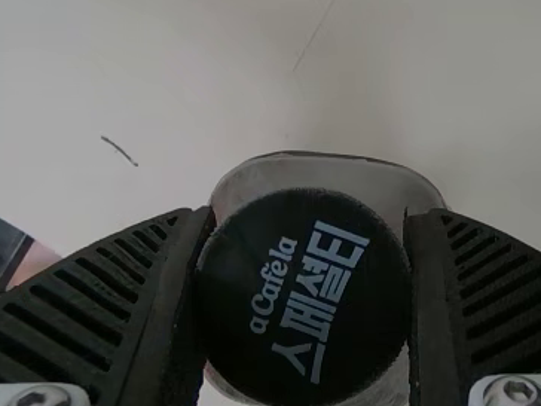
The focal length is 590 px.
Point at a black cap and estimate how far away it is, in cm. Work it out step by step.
Position in the image: (303, 301)
Opposite edges: (200, 316), (407, 282)
Size in pixels = √((407 - 200)² + (316 - 282)²) = 210 px
Real size ≈ 3.5 cm
Distance from the camera = focal length · real size / size in pixels = 590 · 3.5 / 210 = 9.8 cm
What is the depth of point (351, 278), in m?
0.093
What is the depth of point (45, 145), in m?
0.272
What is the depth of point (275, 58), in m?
0.273
